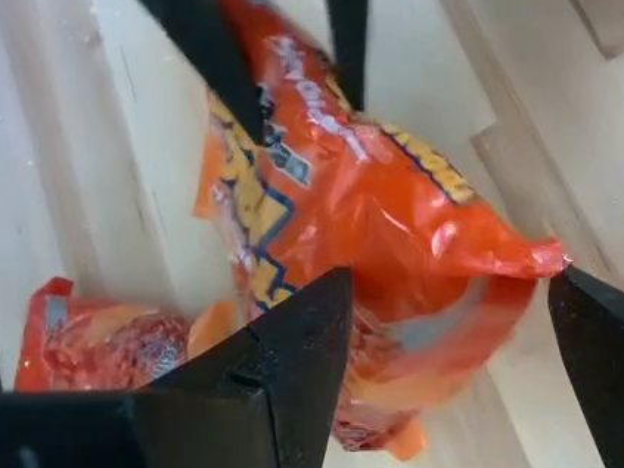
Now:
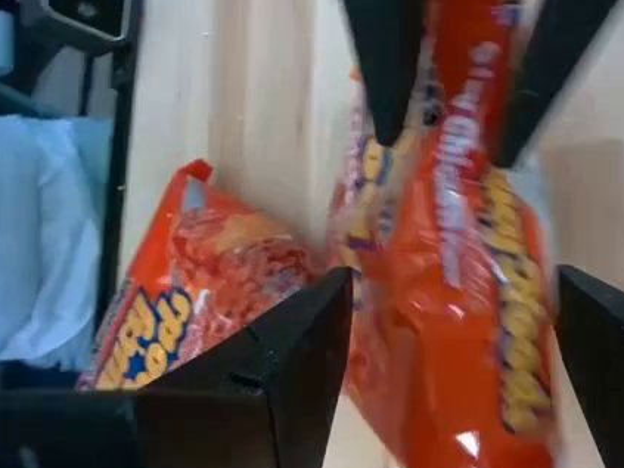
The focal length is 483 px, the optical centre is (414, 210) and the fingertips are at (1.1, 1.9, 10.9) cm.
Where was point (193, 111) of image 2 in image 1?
[38, 237]
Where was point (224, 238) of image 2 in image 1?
[93, 334]
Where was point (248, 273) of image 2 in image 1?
[122, 354]
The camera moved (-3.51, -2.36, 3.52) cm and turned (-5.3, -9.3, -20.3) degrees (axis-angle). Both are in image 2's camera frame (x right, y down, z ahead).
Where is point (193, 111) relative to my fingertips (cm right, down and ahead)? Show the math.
Match in image 1: (38, 237)
Lens distortion: small, but the point shifts too little to triangulate reliably
Depth ≈ 27.0 cm
Right of the camera = (x - centre x) * depth / focal length = (193 - 414) * 27.0 / 483 = -12.4 cm
Down from the camera = (y - centre y) * depth / focal length = (111 - 210) * 27.0 / 483 = -5.5 cm
From the fingertips = (right, down, depth) - fingertips = (-12.4, -5.5, 27.0) - (1.1, 1.9, 10.9) = (-13.5, -7.4, 16.1) cm
Between the fingers? no
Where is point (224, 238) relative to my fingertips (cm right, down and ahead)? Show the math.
Match in image 1: (93, 334)
Lens distortion: small
Without the rotation = (93, 334) rotated by (5.3, 9.3, 20.3) degrees = (184, 186)
Disparity in y = 186 - 238 = -52 px
Pixels from centre = 186 - 210 = -24 px
Depth = (focal length * move down - pixels from centre * move ahead) / disparity = (483 * (-2.36) - (-24) * 3.52) / (-52) = (-1139.88 - (-84.48)) / (-52) = -1055.4 / (-52) = 20.3 cm
Right of the camera = (x - centre x) * depth / focal length = (224 - 414) * 20.3 / 483 = -8.0 cm
Down from the camera = (y - centre y) * depth / focal length = (238 - 210) * 20.3 / 483 = 1.2 cm
From the fingertips = (right, down, depth) - fingertips = (-8.0, 1.2, 20.3) - (1.1, 1.9, 10.9) = (-9.1, -0.7, 9.4) cm
Between the fingers? no
